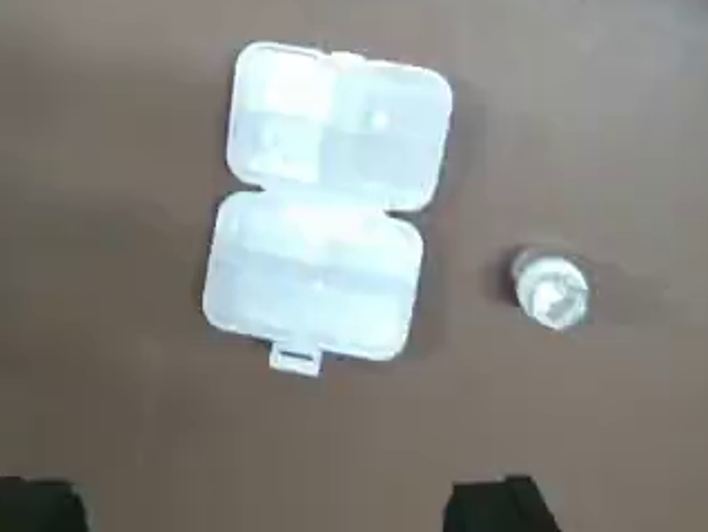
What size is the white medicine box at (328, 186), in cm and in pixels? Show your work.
Real size ≈ 16.4 cm
Edges: (300, 373), (349, 54)
Apparent size = √((349 - 300)² + (373 - 54)²) = 323 px
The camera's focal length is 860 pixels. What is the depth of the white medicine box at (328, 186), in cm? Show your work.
Distance = focal length × real size / apparent size = 860 × 16.4 / 323 = 43.7 cm
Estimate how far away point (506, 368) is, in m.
0.477
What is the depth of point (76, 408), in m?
0.507
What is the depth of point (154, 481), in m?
0.511
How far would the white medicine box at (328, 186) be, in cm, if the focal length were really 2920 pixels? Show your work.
Distance = focal length × real size / apparent size = 2920 × 16.4 / 323 = 148.3 cm
